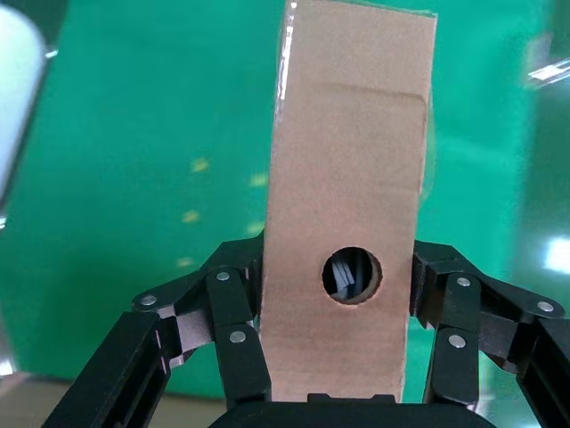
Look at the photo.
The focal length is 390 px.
[INFO] sensor-to-point at (77, 254) distance: 450 millimetres
[INFO] the point at (550, 84) vs the point at (94, 262) depth delta: 72 millimetres
[INFO] 3D dist the point at (550, 84) to the point at (77, 254): 653 millimetres
[INFO] depth of the point at (128, 291): 451 millimetres
